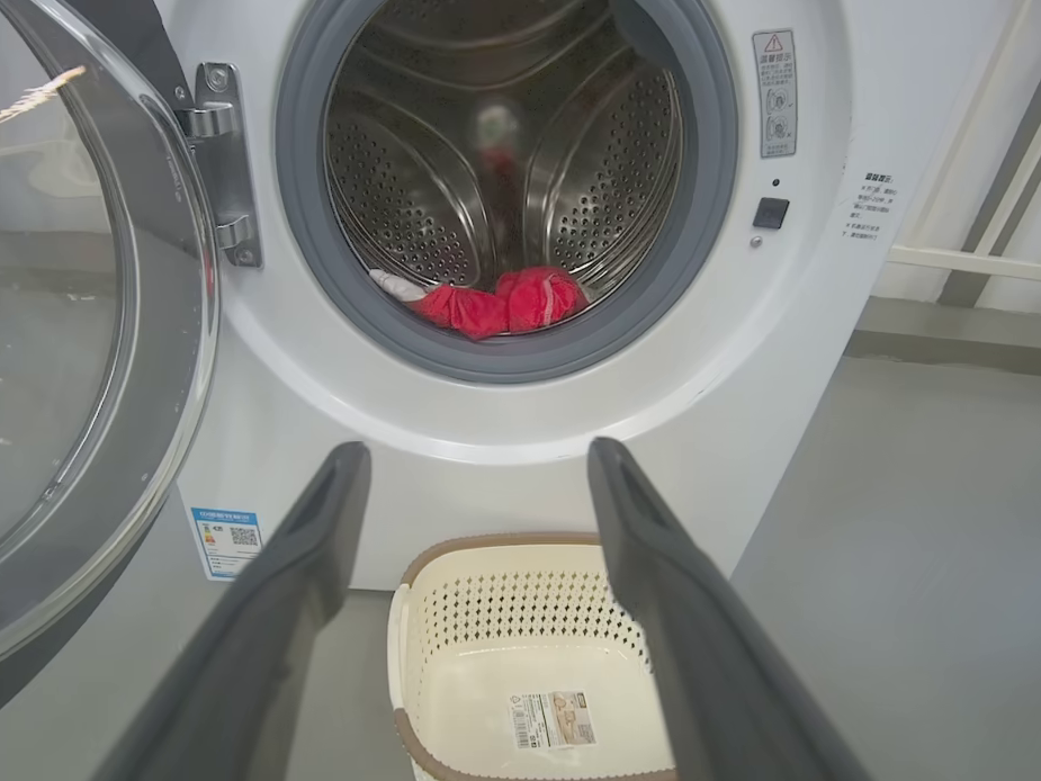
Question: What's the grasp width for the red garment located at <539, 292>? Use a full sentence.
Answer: The red garment located at <539, 292> is approximately 7.0 cm in width.

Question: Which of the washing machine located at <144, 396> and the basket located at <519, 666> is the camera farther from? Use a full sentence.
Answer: Between the basket located at <519, 666> and the washing machine located at <144, 396>, the one that lies farther from the camera is the basket.

